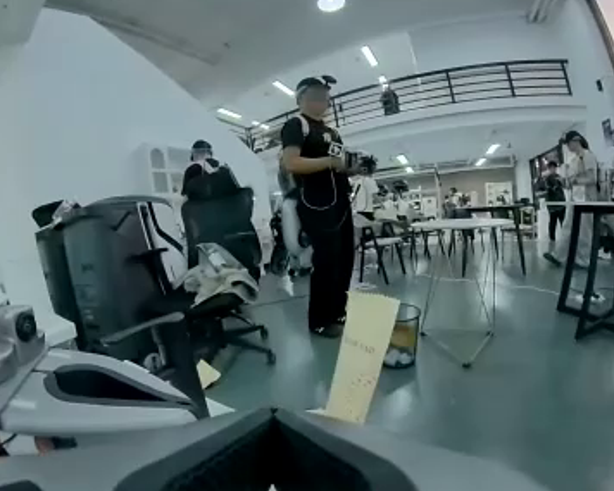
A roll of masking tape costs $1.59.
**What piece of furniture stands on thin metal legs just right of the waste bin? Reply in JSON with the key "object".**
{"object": "table"}

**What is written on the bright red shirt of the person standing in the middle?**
The shirt of the person standing in the middle is black, not red.

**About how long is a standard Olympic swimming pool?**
50 metres

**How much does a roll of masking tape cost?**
A roll of masking tape costs $1.59.

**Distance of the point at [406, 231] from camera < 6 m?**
Yes

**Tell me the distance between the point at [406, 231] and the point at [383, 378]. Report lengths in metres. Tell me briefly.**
Just about 2.82 m.

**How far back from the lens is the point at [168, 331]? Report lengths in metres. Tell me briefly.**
Roughly 0.27 m from the viewpoint.

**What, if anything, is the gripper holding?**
Possibly a yellow paper strip; contact is unclear

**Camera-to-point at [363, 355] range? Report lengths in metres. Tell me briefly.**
That's 0.20 m.

